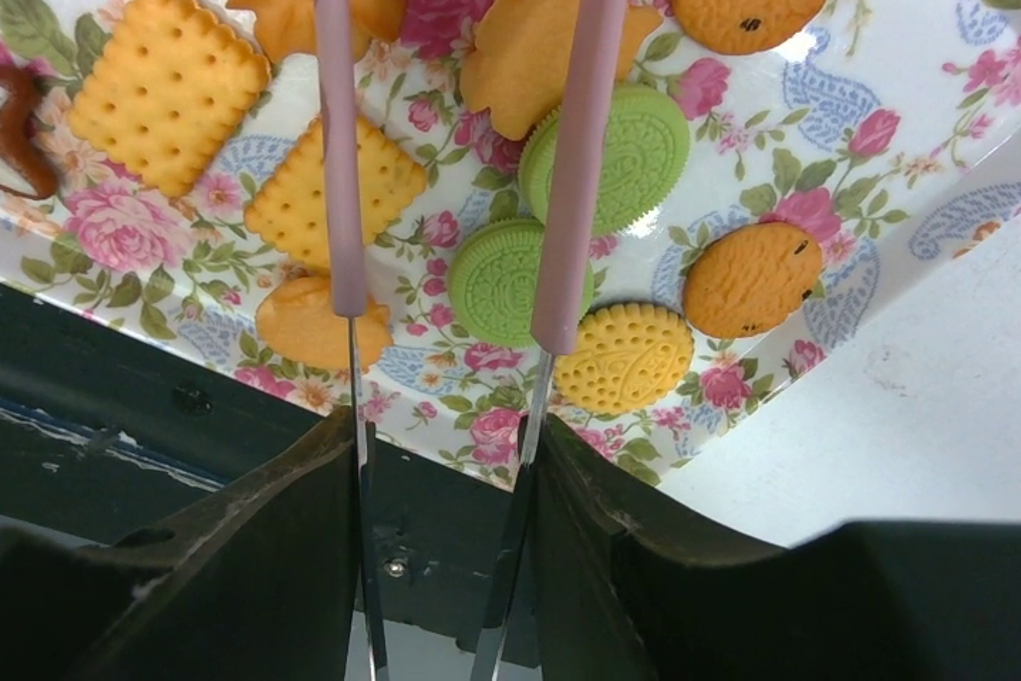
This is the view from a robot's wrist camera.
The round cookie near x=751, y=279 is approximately 4 cm in width.
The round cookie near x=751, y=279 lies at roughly 19 cm from the camera.
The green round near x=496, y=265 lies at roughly 18 cm from the camera.
